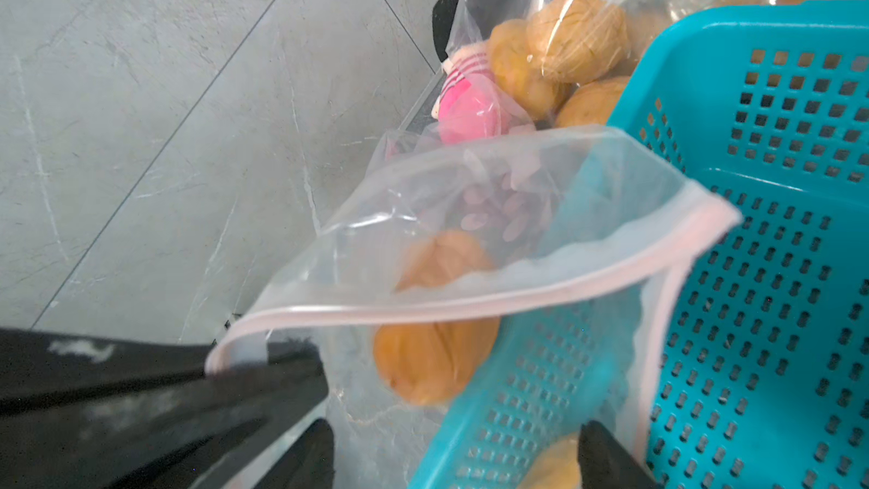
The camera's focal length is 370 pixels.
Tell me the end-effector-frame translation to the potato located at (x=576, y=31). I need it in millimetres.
Right by 72 mm, up by 88 mm, forward by 202 mm
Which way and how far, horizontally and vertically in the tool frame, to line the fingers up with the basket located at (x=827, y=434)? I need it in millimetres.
Right by 196 mm, down by 93 mm
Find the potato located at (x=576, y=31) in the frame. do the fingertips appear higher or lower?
Lower
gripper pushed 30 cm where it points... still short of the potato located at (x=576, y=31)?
No
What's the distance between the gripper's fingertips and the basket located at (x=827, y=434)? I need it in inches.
8.9 in
